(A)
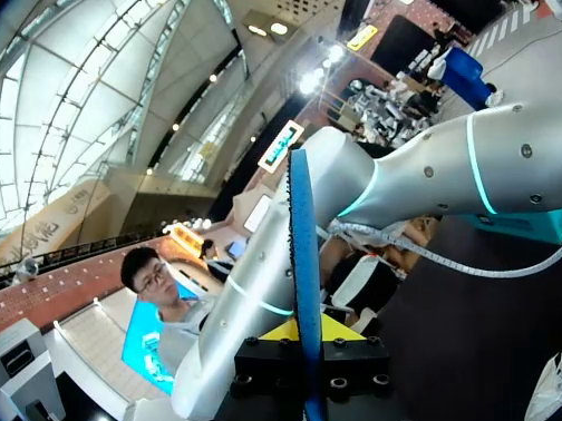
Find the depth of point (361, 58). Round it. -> 17 ft
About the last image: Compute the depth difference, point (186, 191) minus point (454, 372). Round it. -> 21 ft
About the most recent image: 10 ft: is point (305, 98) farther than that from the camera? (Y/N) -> Y
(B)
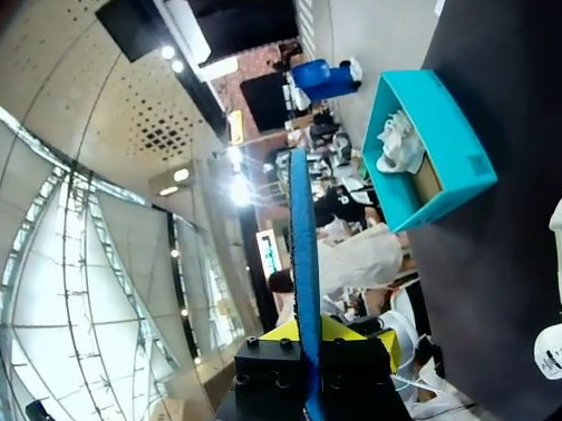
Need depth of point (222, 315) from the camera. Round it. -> 21 ft
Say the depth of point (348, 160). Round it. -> 14 ft
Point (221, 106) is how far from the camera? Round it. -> 23 ft
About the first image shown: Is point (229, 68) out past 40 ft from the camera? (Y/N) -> N
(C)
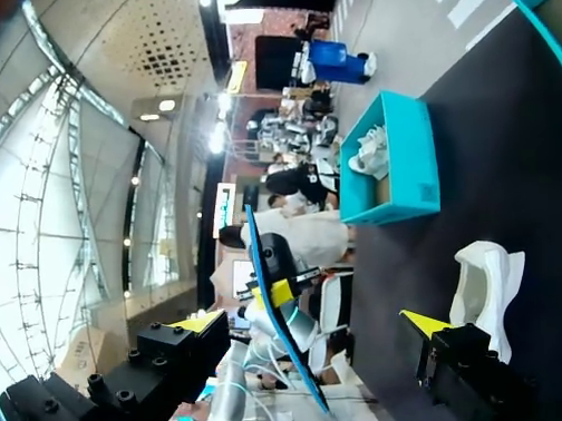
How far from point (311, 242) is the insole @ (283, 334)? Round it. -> 5 ft
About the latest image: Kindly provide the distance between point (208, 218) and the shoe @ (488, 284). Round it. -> 25 ft
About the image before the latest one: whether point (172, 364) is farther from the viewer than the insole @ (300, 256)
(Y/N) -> Y
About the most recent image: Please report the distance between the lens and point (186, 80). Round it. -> 19 ft
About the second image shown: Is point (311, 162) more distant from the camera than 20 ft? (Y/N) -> N
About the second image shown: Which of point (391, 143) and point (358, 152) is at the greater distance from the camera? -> Point (358, 152)
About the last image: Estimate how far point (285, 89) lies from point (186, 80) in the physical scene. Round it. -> 11 ft
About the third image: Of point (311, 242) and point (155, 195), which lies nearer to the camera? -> Point (311, 242)
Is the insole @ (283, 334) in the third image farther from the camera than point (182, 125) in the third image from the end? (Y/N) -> N
